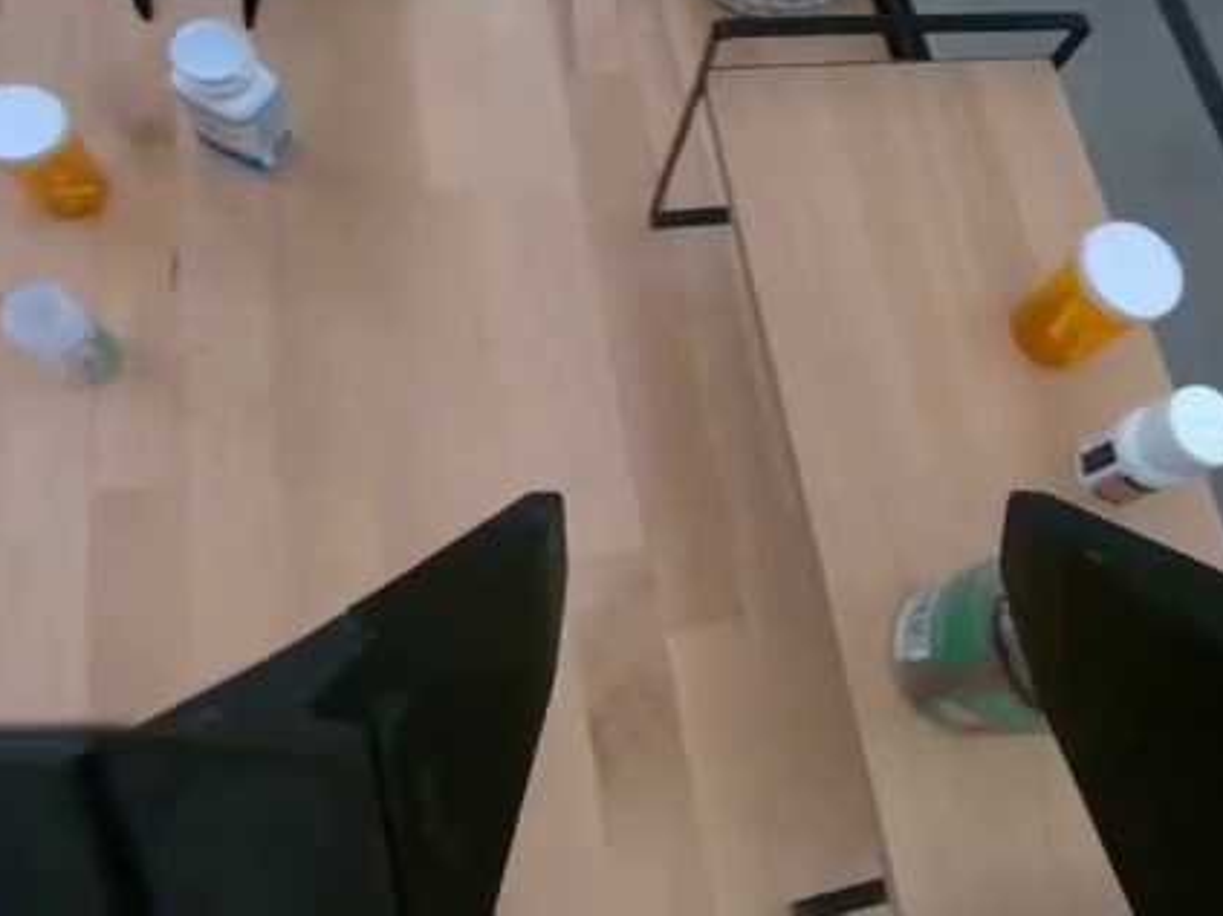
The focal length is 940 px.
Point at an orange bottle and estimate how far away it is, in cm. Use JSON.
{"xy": [21, 134], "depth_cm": 46.2}
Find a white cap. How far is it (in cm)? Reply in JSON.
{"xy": [1131, 275], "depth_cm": 39.2}
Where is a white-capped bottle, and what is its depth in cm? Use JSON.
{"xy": [1178, 437], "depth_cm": 36.1}
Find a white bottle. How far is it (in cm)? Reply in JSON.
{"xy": [226, 88], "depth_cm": 49.0}
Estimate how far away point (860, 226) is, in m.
0.454
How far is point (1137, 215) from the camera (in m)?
1.958
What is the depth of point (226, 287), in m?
0.527
